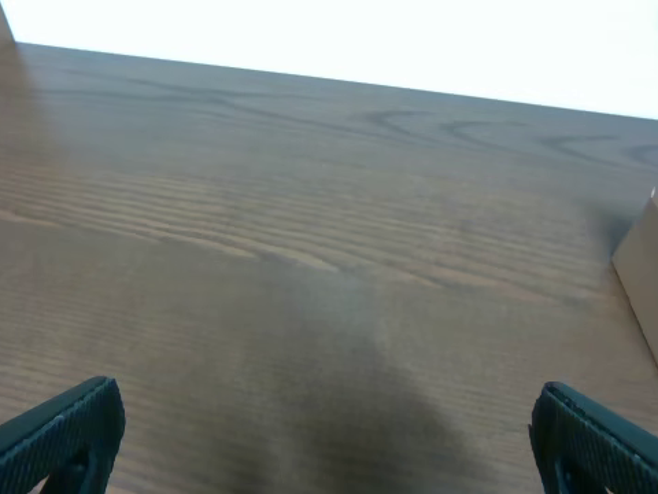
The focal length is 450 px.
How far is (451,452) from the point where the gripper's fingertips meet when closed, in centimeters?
17.1

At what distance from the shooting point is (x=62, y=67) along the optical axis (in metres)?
0.567

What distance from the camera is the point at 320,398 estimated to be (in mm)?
252

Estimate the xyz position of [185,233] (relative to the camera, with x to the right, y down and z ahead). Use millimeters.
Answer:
(-112, -10, 347)

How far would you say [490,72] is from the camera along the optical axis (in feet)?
1.813

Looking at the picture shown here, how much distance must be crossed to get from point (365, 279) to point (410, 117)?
0.886 feet

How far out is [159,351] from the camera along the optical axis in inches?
10.55

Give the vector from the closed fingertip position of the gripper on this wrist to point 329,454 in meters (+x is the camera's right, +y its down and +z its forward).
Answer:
(0.002, 0.074, 0.134)

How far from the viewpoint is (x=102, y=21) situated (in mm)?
587

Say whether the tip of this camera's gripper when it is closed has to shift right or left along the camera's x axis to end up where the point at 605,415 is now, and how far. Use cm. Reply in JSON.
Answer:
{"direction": "right", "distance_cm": 5.0}

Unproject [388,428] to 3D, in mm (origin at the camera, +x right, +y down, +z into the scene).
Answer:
(32, 99, 242)

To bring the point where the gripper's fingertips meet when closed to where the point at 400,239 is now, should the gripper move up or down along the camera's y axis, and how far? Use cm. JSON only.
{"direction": "up", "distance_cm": 4.0}

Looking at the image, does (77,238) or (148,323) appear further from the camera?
(77,238)

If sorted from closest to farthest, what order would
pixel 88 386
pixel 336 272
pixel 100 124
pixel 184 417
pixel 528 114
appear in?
pixel 88 386
pixel 184 417
pixel 336 272
pixel 100 124
pixel 528 114

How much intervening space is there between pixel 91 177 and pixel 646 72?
620 millimetres

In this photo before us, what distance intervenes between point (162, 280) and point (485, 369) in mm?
222

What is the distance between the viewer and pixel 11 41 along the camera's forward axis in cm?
62.3

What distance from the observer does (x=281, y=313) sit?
0.967 feet

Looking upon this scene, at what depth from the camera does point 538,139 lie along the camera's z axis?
1.629 feet

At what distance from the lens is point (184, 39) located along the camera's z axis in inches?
23.06

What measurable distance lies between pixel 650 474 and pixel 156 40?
67.4cm

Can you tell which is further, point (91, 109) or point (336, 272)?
point (91, 109)

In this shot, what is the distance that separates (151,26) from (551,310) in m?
0.581

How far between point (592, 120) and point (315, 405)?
507 millimetres

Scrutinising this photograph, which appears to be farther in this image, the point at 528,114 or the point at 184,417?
the point at 528,114

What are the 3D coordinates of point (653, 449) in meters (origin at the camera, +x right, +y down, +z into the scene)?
(0.048, 0.030, 0.066)

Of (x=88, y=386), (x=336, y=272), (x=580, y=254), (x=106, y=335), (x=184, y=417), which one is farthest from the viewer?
(x=580, y=254)
